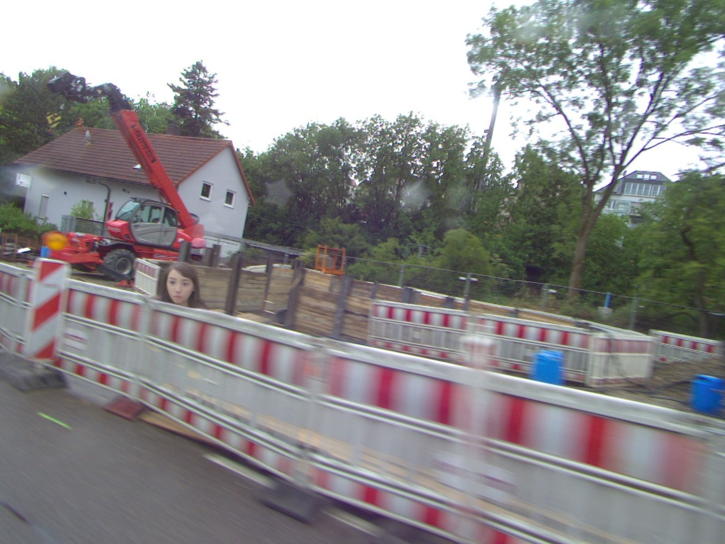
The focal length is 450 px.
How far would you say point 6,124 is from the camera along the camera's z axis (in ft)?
121

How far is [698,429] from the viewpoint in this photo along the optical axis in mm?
6447

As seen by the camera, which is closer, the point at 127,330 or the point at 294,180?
the point at 127,330

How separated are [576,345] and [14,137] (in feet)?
149

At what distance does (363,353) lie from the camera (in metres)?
9.08

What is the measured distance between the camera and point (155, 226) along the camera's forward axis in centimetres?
1709

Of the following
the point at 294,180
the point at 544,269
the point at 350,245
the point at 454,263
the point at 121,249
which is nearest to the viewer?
the point at 121,249

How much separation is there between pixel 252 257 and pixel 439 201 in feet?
104

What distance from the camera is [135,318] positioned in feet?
14.3

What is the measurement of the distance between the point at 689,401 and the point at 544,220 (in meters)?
38.3

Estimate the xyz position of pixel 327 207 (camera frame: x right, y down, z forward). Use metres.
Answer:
(-4.47, -8.00, 57.82)

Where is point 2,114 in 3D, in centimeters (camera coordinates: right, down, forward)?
(-2884, -1220, 3617)

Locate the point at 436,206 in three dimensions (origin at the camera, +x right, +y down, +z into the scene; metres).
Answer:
(8.20, -6.94, 49.89)

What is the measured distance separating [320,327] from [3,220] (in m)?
24.6

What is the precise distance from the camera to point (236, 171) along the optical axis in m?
26.9

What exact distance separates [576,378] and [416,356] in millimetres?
3219

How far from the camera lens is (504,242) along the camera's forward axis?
45.0 metres

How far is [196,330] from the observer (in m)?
3.85

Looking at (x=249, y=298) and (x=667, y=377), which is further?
(x=249, y=298)

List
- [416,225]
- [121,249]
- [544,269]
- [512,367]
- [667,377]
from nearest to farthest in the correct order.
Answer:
[512,367] → [667,377] → [121,249] → [544,269] → [416,225]

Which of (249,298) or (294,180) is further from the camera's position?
(294,180)

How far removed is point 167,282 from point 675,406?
11.5 metres

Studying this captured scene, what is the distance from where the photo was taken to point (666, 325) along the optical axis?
1909 cm
